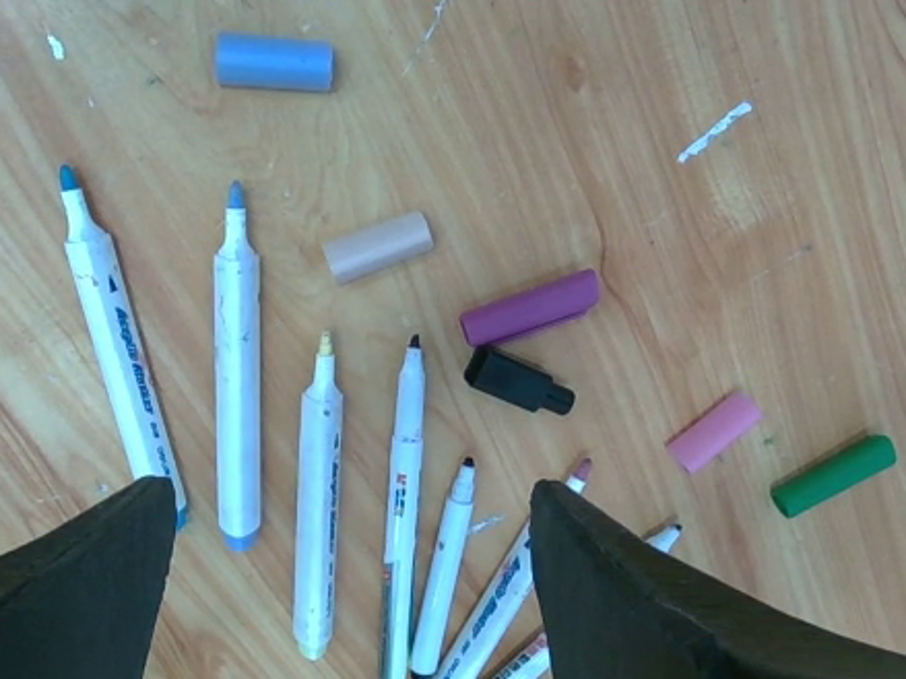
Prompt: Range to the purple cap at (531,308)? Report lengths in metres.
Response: roughly 0.239 metres

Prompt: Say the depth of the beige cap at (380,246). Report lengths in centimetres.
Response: roughly 22.7 centimetres

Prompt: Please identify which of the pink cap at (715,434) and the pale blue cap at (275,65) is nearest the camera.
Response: the pale blue cap

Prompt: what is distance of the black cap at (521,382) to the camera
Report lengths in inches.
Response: roughly 9.6 inches

